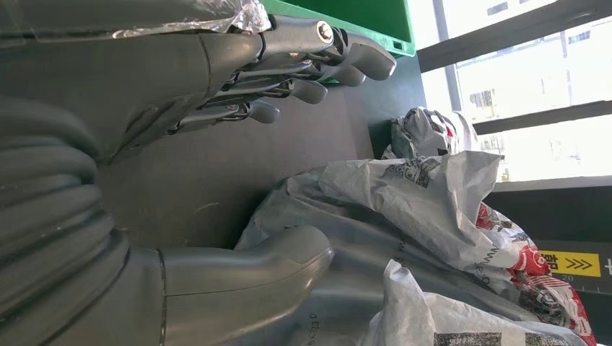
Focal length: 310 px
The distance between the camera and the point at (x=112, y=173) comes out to 183 mm.
